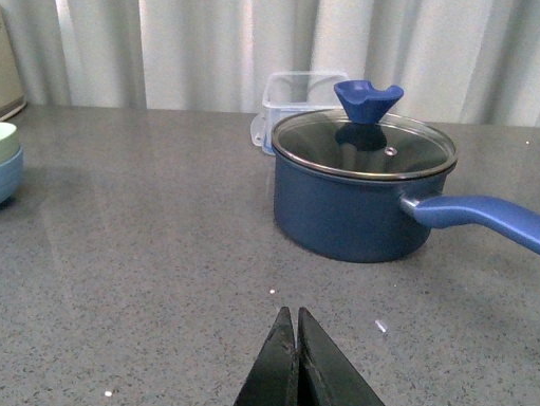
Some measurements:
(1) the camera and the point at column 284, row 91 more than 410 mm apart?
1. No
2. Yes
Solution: 2.
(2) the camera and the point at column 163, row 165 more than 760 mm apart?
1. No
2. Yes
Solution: 1.
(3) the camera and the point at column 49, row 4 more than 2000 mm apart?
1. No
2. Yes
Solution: 1.
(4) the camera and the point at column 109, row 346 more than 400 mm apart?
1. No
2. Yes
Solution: 1.
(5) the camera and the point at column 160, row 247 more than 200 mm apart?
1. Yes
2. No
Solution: 1.
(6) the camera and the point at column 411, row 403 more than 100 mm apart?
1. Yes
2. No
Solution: 1.
